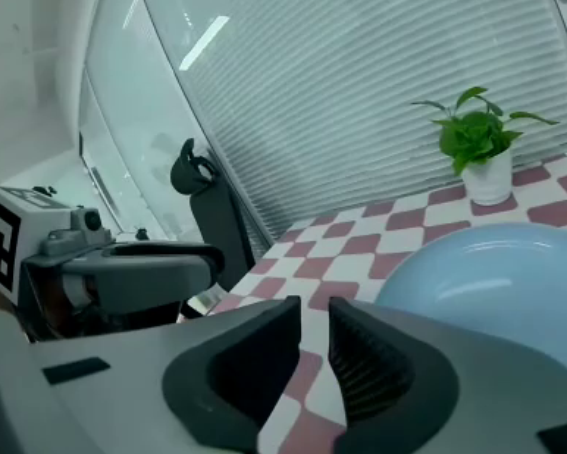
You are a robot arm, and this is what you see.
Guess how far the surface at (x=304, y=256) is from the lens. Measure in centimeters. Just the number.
54.1
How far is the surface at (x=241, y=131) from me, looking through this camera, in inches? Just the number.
28.9
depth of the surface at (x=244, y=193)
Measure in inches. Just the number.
35.9
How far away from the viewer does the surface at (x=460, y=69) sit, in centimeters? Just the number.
30.2
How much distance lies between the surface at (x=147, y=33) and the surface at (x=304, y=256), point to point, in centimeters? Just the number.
112.3
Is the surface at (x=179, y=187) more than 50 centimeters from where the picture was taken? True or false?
True.
